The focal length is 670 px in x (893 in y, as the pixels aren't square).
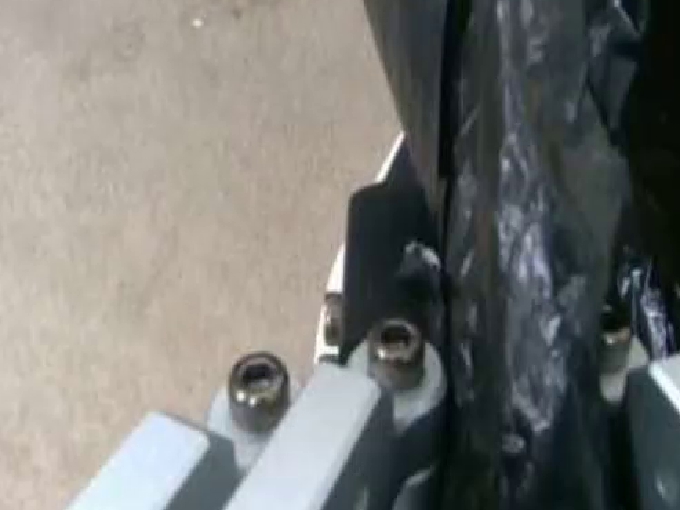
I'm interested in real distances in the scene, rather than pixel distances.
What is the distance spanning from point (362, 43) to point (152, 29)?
163 millimetres

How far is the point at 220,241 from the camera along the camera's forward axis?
459 mm

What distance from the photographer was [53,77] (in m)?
0.512

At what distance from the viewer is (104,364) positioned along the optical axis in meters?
0.435

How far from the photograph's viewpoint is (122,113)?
1.635 feet

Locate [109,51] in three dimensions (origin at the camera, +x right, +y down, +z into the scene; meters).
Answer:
(-0.176, -0.117, 0.518)

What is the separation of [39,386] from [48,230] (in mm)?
83

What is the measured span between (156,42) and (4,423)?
0.229 meters

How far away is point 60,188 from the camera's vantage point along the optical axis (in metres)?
0.479

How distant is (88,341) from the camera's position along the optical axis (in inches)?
17.35

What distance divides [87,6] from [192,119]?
125 mm

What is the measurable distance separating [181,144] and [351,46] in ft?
0.448

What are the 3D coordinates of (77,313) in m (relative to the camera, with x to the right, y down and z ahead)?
(-0.168, 0.028, 0.447)

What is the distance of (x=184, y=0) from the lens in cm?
53.1

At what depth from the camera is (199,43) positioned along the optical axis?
0.515 meters

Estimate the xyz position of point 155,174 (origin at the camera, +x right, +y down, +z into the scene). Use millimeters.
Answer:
(-129, -43, 479)

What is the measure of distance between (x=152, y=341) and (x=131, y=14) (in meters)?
0.208

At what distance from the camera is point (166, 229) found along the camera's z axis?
46.4cm
